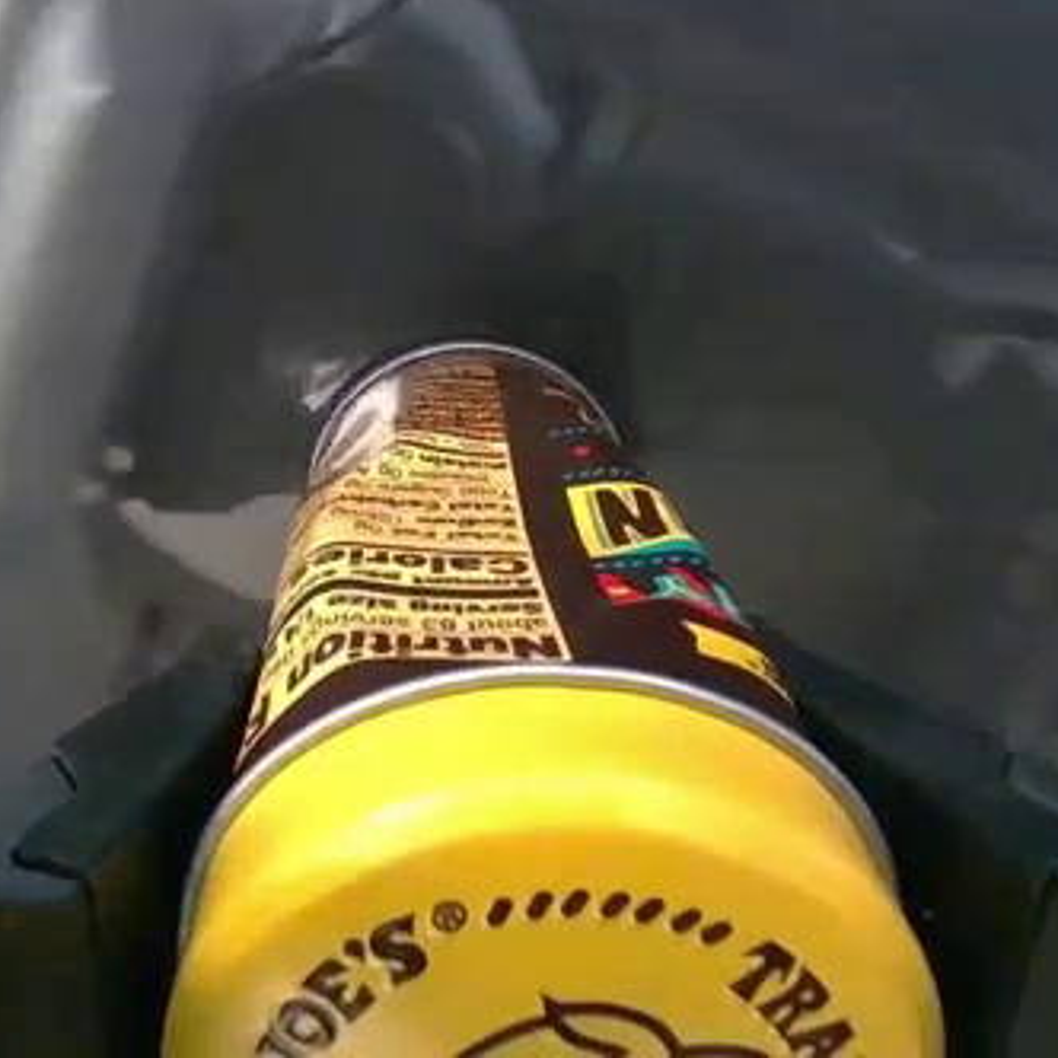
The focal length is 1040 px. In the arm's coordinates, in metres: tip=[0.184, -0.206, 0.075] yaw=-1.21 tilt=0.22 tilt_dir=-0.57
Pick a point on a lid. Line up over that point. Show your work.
Lid: at (543, 820)
Spot straight below the gripper: (487, 674)
Error right in the image ≈ -0.010 m, after correcting for the viewing angle (in raw pixels, the point is right of the landing spot)
Error up in the image ≈ 0.012 m, after correcting for the viewing angle (in raw pixels, the point is below the landing spot)
Image right, in the arm's axes = (cos(yaw), sin(yaw)) = (cos(-1.21), sin(-1.21)) = (0.353, -0.936)
Image up, in the arm's axes = (-sin(yaw), cos(yaw)) = (0.936, 0.353)
Move = error right × image right + error up × image up = -0.010 × (0.353, -0.936) + 0.012 × (0.936, 0.353) = (0.008, 0.014) m
New position = tip + move = (0.184, -0.206) + (0.008, 0.014) = (0.192, -0.192) m
Length of the move = √(0.008² + 0.014²) = 0.016 m
Lined up before moving (within 0.02 m)? 0.016 < 0.02, so yes
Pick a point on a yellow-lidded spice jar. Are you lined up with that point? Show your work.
Yellow-lidded spice jar: at (476, 645)
Spot straight below the gripper: (487, 674)
Error right in the image ≈ -0.011 m
Error up in the image ≈ 0.017 m
Image right, in the arm's axes = (cos(yaw), sin(yaw)) = (cos(-1.21), sin(-1.21)) = (0.353, -0.936)
Image up, in the arm's axes = (-sin(yaw), cos(yaw)) = (0.936, 0.353)
Move = error right × image right + error up × image up = -0.011 × (0.353, -0.936) + 0.017 × (0.936, 0.353) = (0.012, 0.016) m
New position = tip + move = (0.184, -0.206) + (0.012, 0.016) = (0.196, -0.190) m
Length of the move = √(0.012² + 0.016²) = 0.02000 m
Lined up (within 0.02 m)? 0.02000 ≥ 0.02, so no
